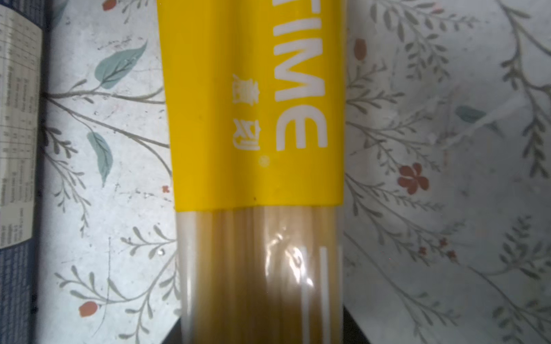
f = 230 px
Input: The surface at (349, 297) from the surface at (120, 112), distance? Roughly is fine.
Output: 14 cm
Input: Judging from the image, how far is the surface at (391, 242) from the surface at (484, 19)? Roughly is fine.
Output: 11 cm
Input: How far away does the surface at (120, 112) sit from the point where this was shot? Roughly is fine.
Output: 11 cm
